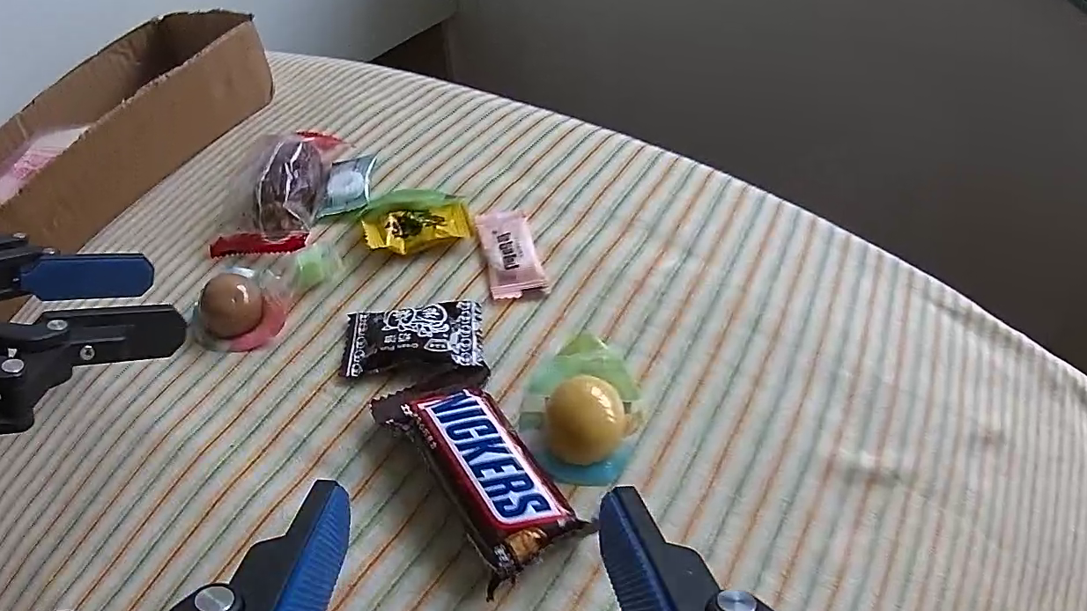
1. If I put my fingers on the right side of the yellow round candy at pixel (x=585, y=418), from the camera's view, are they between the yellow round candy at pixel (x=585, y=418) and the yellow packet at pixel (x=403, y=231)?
no
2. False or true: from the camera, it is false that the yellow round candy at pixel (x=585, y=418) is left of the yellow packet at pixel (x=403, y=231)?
true
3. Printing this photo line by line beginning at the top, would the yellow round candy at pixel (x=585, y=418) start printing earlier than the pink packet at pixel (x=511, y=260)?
no
